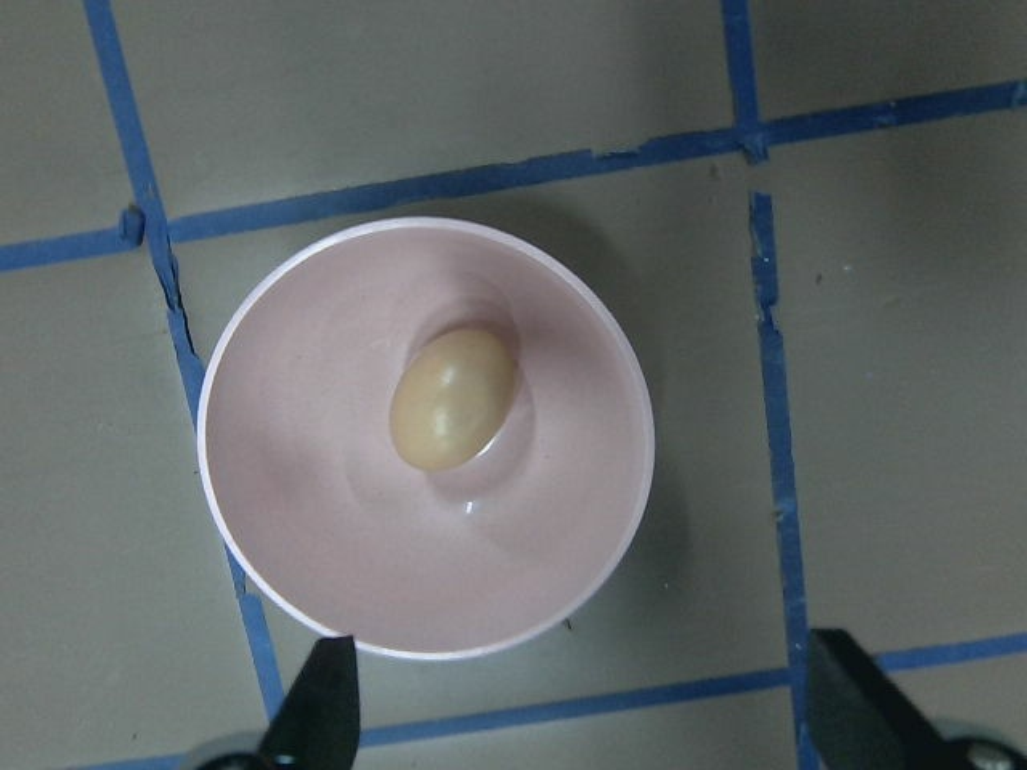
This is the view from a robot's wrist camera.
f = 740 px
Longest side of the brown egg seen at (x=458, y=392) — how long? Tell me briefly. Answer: around 5.9 centimeters
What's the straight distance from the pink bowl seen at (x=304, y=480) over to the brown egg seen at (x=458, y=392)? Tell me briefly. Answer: Straight line: 7.0 centimeters.
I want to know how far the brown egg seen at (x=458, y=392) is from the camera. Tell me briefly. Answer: I'd say 27.6 centimeters.
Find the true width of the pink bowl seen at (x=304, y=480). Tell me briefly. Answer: I'd put it at 15.2 centimeters.
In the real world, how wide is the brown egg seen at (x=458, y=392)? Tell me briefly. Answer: 4.1 centimeters wide.
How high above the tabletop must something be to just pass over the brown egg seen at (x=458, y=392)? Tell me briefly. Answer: Its top is 3.7 centimeters up.
